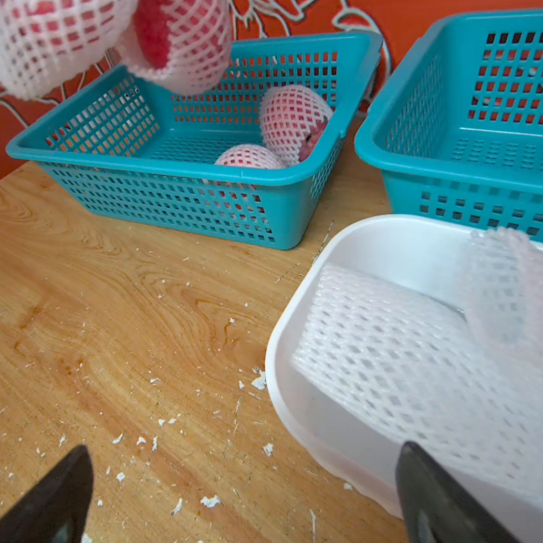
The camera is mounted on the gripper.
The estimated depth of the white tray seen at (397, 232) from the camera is 0.248 m.
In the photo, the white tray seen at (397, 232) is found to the right of the gripper.
